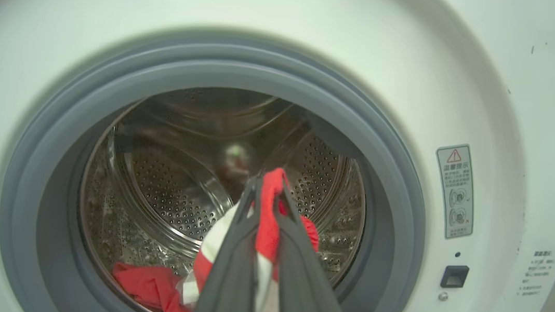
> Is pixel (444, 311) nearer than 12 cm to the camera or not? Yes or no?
no
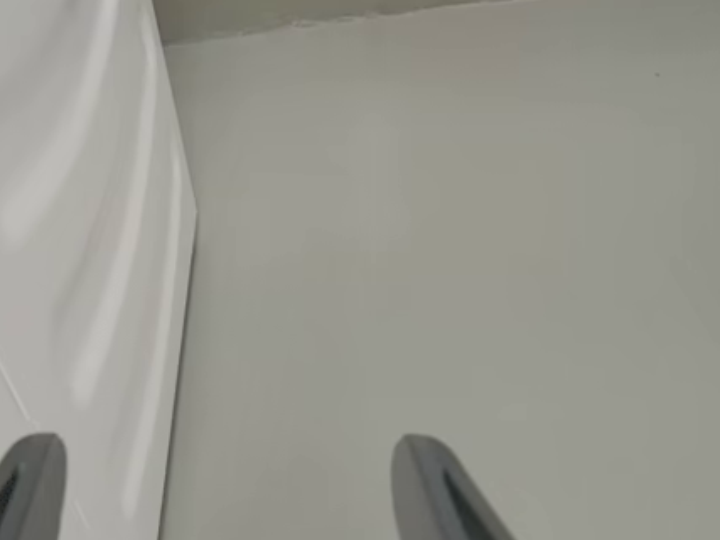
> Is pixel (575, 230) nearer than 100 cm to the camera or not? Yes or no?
yes
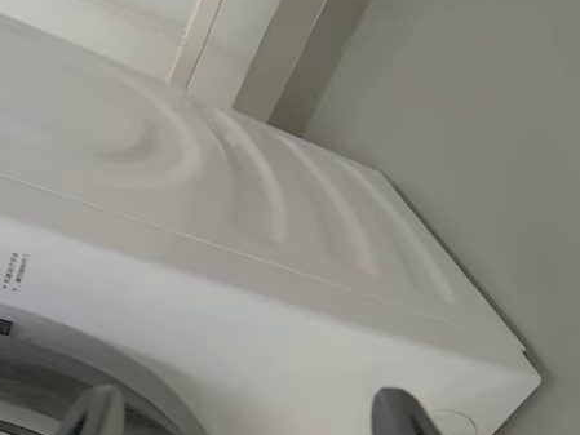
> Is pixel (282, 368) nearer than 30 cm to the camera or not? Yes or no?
no
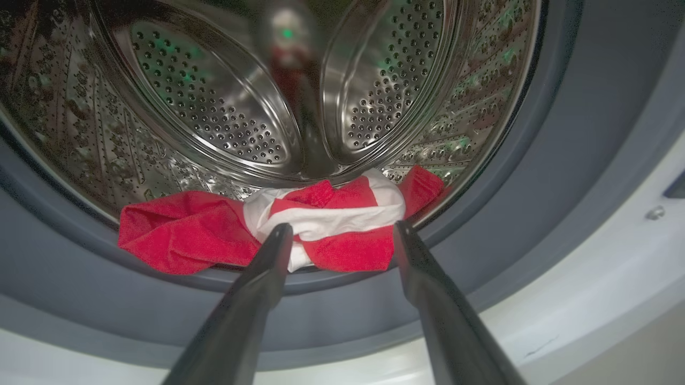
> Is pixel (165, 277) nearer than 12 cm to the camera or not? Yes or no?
no
